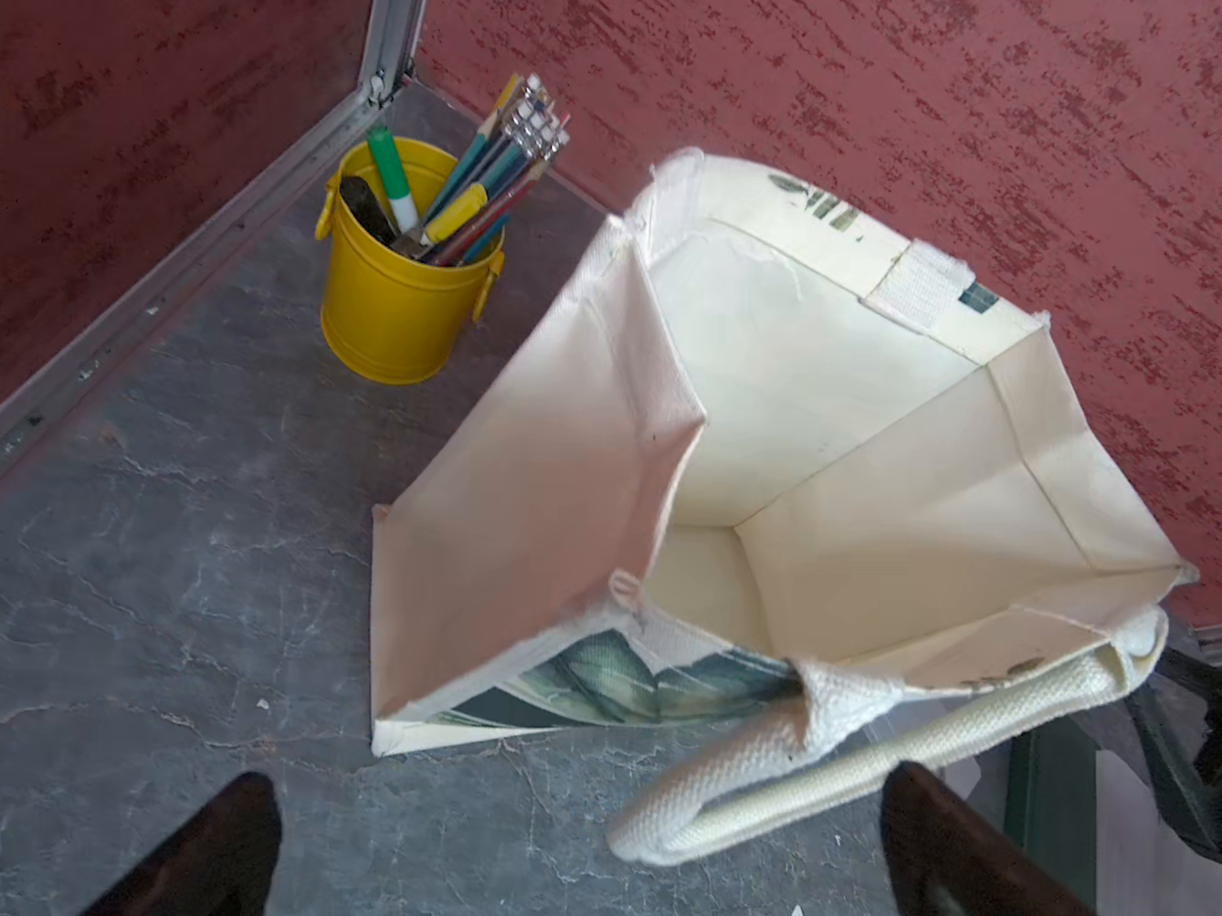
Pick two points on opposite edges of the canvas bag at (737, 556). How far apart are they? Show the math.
Physical size ≈ 21.4 cm
Endpoints: (504, 370), (980, 750)
Size in pixels = √((980 − 504)² + (750 − 370)²) = 609 px
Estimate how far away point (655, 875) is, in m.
0.366
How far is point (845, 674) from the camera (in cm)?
15.4
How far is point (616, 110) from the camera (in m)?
0.574
